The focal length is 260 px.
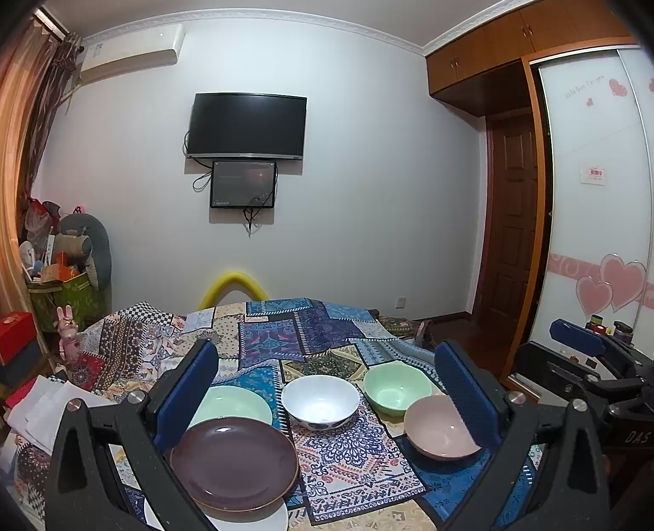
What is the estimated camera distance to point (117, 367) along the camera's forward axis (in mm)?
664

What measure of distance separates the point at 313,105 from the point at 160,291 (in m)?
1.623

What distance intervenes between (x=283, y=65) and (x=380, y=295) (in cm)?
186.6

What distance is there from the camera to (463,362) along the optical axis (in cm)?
8.7

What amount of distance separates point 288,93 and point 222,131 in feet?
1.717

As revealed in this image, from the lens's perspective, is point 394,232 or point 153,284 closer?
point 153,284

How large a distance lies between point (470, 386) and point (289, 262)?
167.2cm

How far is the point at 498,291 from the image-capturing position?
194.1 cm

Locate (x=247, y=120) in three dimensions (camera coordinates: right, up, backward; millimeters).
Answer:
(-489, 895, -1375)

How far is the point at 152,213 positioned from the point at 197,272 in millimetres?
498

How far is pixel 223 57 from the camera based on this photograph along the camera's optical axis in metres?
1.262

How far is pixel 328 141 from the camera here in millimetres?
1625

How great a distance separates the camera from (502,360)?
63.86 inches

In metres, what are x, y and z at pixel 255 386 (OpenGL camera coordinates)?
(-0.160, -0.271, -0.526)

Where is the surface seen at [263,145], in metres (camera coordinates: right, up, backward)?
(-0.389, 0.730, -1.443)

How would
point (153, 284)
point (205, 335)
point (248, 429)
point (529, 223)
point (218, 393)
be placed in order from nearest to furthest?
1. point (248, 429)
2. point (218, 393)
3. point (205, 335)
4. point (153, 284)
5. point (529, 223)

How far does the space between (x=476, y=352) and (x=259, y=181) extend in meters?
2.041

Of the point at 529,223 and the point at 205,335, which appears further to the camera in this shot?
the point at 529,223

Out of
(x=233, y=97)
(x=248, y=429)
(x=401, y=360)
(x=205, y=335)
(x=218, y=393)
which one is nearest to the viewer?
(x=248, y=429)

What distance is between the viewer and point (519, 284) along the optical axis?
5.631ft

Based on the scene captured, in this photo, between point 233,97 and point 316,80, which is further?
point 316,80

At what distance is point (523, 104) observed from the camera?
1352 millimetres

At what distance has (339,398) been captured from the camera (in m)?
0.473
